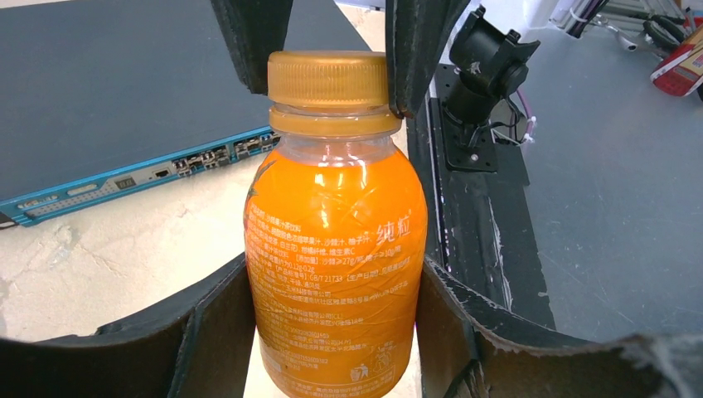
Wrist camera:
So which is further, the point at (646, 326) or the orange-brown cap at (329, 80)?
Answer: The point at (646, 326).
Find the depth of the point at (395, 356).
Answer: ~12.5 cm.
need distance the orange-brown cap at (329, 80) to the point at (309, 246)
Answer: ~4.3 cm.
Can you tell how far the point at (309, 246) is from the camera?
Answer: ~9.7 cm.
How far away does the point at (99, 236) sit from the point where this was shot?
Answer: ~35.8 cm.
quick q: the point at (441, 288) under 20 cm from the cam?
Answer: Yes.
